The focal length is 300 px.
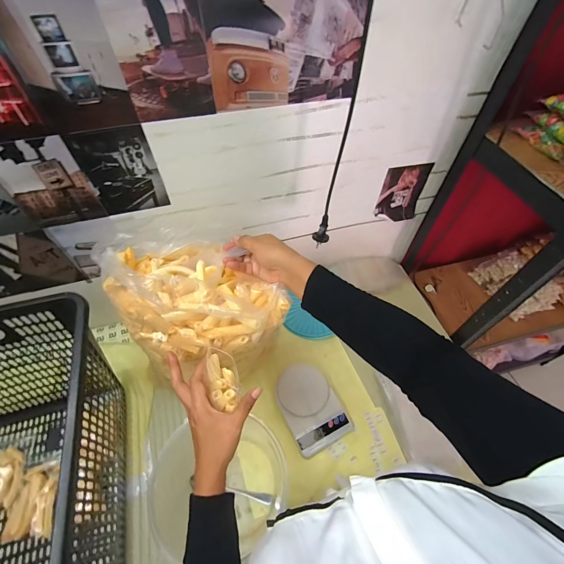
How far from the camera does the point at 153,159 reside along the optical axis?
0.51m

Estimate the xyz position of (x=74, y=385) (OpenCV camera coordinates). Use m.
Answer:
(-0.294, 0.146, 0.423)

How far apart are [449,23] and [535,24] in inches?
5.27

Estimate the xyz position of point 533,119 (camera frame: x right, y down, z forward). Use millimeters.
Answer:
(461, -297, 546)

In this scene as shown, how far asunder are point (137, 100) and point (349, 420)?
0.73 m

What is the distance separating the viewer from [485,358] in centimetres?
135.9

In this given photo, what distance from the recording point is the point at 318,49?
0.44 m

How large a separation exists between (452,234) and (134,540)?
1.16m

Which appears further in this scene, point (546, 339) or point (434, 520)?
point (546, 339)

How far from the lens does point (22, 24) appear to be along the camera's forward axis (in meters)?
0.34

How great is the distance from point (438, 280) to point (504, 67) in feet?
2.11

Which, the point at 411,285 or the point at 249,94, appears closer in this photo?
the point at 249,94

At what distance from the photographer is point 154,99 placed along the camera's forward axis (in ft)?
1.45

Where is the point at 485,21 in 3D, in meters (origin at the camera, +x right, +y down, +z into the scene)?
(0.318, -0.407, 0.465)

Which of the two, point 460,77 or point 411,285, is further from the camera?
point 411,285

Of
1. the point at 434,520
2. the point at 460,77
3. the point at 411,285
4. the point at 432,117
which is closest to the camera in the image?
the point at 434,520

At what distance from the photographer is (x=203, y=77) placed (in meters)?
0.43

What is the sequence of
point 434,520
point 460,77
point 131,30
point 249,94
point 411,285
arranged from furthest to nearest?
point 411,285
point 460,77
point 249,94
point 131,30
point 434,520

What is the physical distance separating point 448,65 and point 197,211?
1.717 feet

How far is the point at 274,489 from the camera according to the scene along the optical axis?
60.9 centimetres

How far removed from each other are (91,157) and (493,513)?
65.0 cm

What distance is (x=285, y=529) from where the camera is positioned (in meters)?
0.29

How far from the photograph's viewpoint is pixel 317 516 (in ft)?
0.97
